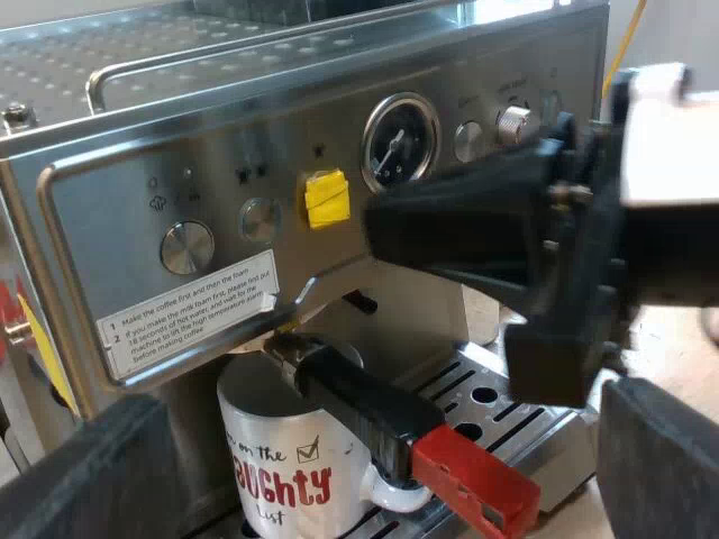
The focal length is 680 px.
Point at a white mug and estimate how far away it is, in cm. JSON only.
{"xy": [281, 460], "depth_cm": 35.7}
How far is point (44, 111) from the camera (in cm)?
21.5
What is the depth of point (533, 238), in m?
0.207
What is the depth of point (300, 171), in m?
0.258
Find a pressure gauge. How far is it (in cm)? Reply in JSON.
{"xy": [400, 142], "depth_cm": 29.1}
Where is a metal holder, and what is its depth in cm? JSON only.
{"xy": [337, 387], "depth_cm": 28.5}
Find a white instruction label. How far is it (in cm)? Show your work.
Location: (185, 314)
Edges: (107, 350), (276, 280)
Apparent size = sqrt((276 - 107)**2 + (350 - 280)**2) = 183 px
Real size ~ 6.8 cm
Distance = focal length * real size / apparent size = 680 * 6.8 / 183 = 25.3 cm
